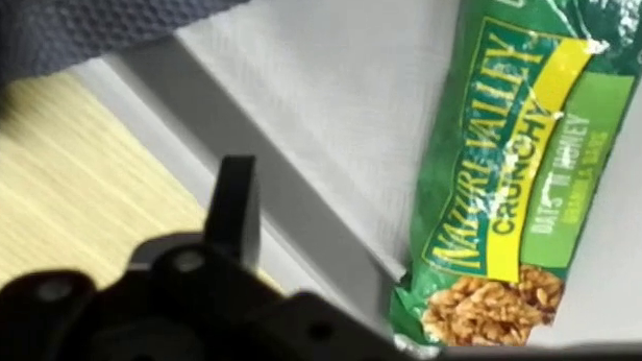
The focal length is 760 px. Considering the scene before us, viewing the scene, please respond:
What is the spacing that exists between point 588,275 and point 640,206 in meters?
0.026

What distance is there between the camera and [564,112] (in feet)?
0.552

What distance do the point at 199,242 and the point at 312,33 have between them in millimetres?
85

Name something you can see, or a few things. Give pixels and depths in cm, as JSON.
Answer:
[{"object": "green granola bar", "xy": [533, 114], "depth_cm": 17.0}]

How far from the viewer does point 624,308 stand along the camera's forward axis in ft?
0.754

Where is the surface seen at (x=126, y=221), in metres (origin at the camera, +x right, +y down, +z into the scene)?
(-0.056, 0.012, 0.223)

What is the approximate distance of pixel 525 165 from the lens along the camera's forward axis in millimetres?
175

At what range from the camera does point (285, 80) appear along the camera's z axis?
195 millimetres

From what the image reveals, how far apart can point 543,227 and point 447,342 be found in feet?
0.156

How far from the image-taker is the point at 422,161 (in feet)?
0.676

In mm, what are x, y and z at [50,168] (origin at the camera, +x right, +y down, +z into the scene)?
(-76, -4, 214)

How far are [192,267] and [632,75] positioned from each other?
10.8 centimetres

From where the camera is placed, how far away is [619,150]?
202 millimetres

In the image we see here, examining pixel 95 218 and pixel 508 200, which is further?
pixel 95 218

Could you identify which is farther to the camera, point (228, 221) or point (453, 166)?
point (453, 166)

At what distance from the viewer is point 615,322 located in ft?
0.764

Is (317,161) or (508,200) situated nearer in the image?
(508,200)

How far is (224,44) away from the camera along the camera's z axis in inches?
7.51
